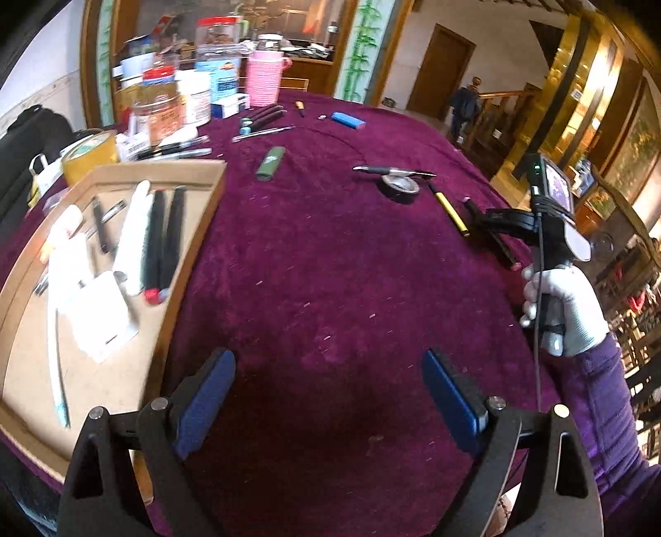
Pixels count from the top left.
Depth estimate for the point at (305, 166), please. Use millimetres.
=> Close to 324 mm.
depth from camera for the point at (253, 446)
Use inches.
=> I'd say 4.8 in.
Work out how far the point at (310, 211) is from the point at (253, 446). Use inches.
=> Looks like 8.8 in.
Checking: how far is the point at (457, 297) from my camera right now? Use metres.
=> It's about 0.235 m away.
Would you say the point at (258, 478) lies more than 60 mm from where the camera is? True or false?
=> true
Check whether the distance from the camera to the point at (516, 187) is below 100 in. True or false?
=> true
